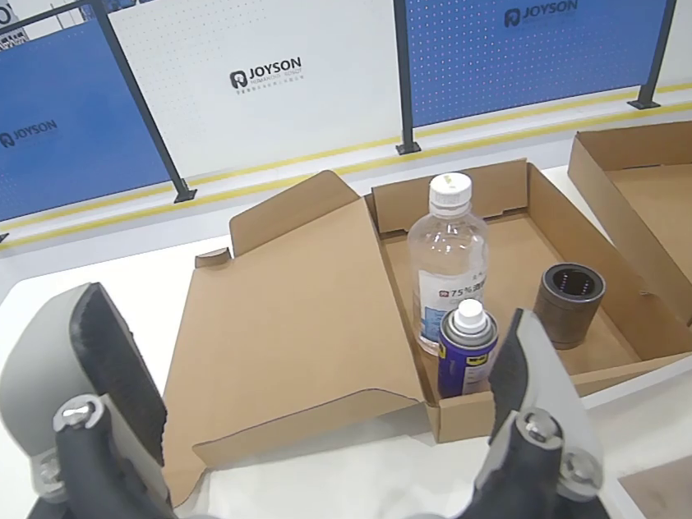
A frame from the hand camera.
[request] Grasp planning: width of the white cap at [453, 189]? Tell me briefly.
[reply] 3.0 cm or so.
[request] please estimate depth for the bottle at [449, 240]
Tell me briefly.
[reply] 30.7 cm.
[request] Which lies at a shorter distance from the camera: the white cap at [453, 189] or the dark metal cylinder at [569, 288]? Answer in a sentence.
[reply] The white cap is closest.
